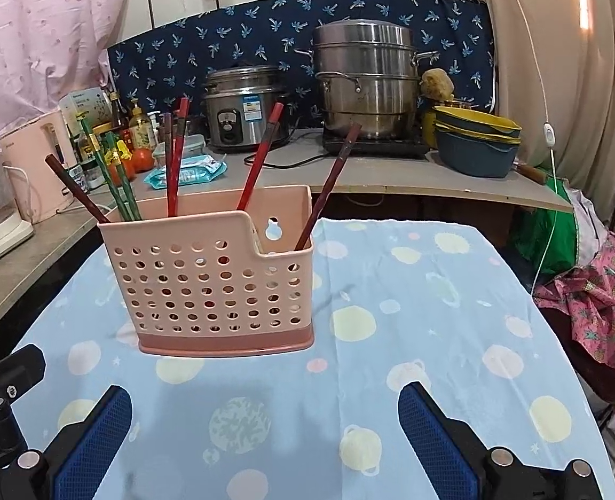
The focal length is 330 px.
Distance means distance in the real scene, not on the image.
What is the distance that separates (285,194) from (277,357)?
152mm

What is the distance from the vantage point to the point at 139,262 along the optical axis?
0.853 ft

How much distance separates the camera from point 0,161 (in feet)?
1.570

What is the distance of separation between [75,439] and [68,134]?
0.773 meters

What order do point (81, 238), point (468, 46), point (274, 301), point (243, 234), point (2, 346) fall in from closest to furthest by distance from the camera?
point (243, 234) → point (274, 301) → point (2, 346) → point (81, 238) → point (468, 46)

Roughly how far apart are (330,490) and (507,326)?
0.885 feet

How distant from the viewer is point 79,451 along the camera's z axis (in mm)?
58

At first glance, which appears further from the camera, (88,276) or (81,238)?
(81,238)

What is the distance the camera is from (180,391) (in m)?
0.262

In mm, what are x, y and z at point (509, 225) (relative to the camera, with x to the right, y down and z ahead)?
(546, -83, 773)

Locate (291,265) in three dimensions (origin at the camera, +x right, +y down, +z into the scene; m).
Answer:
(-0.014, 0.013, 0.279)

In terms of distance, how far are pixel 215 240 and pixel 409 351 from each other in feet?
0.685

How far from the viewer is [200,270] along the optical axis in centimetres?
26.1

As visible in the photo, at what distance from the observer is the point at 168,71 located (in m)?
1.066

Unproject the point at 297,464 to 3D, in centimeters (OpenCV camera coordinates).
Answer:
(-0.3, 15.6, 20.7)

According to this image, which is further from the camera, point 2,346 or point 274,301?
point 2,346

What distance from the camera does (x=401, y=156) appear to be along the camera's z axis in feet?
2.743

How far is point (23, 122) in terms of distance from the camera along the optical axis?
65.7cm

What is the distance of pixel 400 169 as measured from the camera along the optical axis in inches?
29.40

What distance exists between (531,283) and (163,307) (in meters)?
0.939

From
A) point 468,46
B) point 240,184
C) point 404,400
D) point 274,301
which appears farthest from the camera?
point 468,46

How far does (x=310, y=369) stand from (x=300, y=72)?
107.2cm

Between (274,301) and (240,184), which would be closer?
(274,301)
